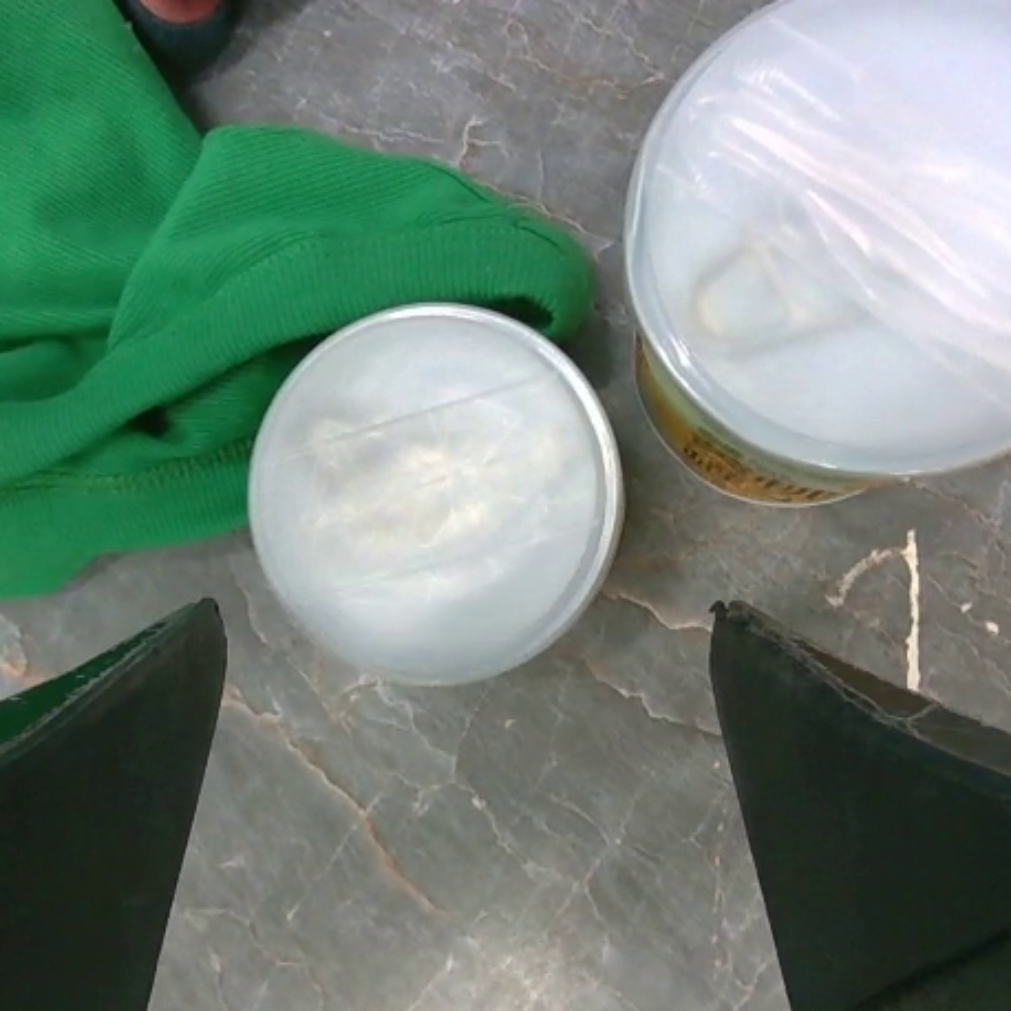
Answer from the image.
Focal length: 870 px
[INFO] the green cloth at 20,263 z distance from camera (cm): 21
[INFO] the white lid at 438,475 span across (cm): 7
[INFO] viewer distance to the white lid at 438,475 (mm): 151
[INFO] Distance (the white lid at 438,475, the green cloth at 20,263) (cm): 13
